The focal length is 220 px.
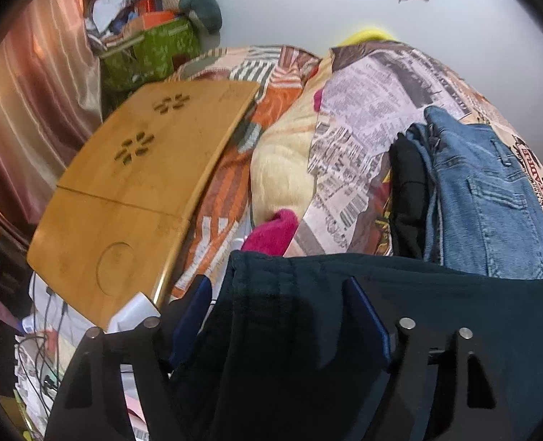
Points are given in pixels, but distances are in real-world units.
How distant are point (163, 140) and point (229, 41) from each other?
1.169 metres

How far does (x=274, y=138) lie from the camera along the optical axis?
1.060 feet

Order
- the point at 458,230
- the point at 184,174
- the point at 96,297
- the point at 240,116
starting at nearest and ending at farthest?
the point at 458,230 < the point at 96,297 < the point at 184,174 < the point at 240,116

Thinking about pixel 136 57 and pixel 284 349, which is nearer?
pixel 284 349

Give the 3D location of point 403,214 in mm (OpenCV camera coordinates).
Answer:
(146, -7, 213)

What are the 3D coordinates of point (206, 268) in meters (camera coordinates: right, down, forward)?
(-0.081, 0.058, 0.259)

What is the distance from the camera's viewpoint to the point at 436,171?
190 millimetres

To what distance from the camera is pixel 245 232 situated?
281 millimetres

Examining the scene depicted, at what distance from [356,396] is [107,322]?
25.5cm

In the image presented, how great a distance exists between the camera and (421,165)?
0.216 m

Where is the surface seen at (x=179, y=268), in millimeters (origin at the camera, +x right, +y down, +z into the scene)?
(-111, 58, 245)

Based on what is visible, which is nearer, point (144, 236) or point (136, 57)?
point (144, 236)

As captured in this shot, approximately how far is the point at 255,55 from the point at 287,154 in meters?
0.521

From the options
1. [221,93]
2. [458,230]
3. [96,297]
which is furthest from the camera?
[221,93]

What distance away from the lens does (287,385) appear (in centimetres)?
8.9

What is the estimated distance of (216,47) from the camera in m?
1.033

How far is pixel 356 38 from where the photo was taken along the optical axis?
80.8 cm

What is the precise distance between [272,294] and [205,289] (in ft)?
0.119

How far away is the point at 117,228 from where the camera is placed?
236 millimetres

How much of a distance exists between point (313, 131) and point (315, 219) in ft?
0.606

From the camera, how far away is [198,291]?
0.094 metres

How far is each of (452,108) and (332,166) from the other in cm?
30.9
